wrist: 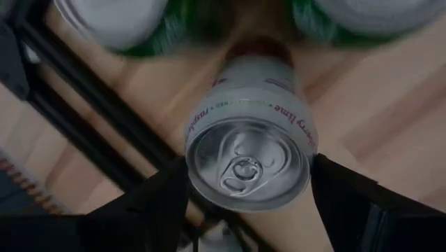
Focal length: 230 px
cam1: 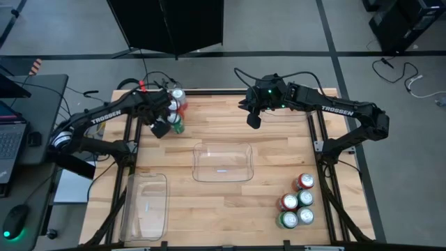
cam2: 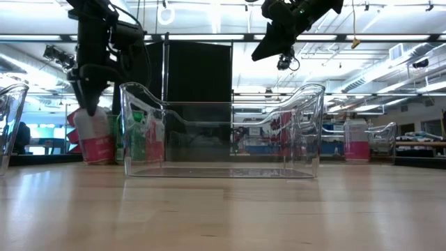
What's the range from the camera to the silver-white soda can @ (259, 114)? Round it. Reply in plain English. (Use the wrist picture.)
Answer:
Looking through the camera, the silver-white soda can @ (259, 114) is about 9 centimeters away.
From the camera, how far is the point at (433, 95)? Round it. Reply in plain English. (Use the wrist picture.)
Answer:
The point at (433, 95) appears at a camera distance of 19 centimeters.
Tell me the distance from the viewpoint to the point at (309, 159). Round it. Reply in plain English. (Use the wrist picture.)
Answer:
The camera sees the point at (309, 159) at a depth of 10 centimeters.
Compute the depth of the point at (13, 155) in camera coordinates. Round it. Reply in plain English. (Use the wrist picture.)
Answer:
The z-distance from the camera to the point at (13, 155) is 30 centimeters.
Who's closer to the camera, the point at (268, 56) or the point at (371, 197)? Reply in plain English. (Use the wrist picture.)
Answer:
Of the point at (268, 56) and the point at (371, 197), the shallower in depth is the point at (371, 197).
